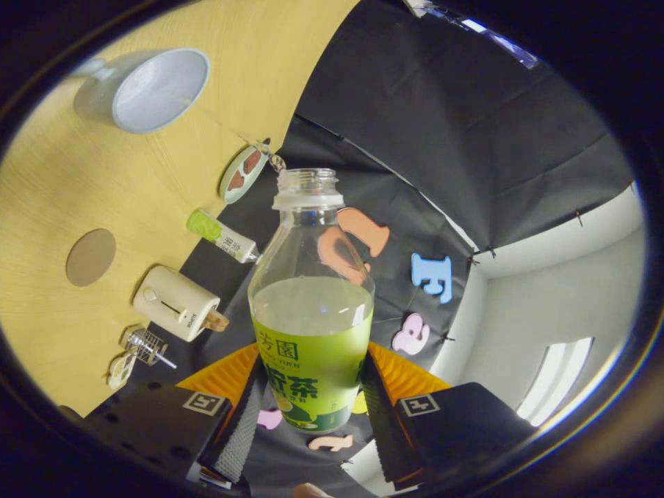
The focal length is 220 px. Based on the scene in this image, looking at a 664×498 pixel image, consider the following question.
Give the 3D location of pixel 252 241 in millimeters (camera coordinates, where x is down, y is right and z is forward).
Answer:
(-20, -187, 500)

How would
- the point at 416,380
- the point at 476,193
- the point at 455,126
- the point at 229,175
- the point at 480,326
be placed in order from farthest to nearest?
1. the point at 480,326
2. the point at 476,193
3. the point at 455,126
4. the point at 229,175
5. the point at 416,380

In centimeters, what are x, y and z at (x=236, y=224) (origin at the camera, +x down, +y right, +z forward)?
(-10.2, -33.8, 74.2)

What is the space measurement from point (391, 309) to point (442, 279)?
1.366 ft

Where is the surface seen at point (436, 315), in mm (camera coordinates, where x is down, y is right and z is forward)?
(452, 631, 1177)

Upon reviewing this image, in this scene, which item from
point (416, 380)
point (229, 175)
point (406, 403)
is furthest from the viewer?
point (229, 175)

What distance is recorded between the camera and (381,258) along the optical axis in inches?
39.67

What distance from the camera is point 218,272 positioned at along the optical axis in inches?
28.04

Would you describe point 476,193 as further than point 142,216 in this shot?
Yes

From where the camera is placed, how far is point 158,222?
1.310 ft

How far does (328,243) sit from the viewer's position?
3.94 inches

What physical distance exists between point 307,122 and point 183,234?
0.750 meters

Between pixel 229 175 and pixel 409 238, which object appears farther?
pixel 409 238

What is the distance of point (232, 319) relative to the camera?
717mm

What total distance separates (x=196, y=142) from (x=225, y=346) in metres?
0.769

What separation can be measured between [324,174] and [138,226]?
44.4 cm

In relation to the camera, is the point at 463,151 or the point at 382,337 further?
the point at 382,337

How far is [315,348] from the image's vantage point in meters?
0.089

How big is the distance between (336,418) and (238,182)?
76.1cm

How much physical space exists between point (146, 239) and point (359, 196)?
82.1cm

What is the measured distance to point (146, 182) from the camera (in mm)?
258

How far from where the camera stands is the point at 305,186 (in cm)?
9.8

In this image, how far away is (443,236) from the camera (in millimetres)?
1192
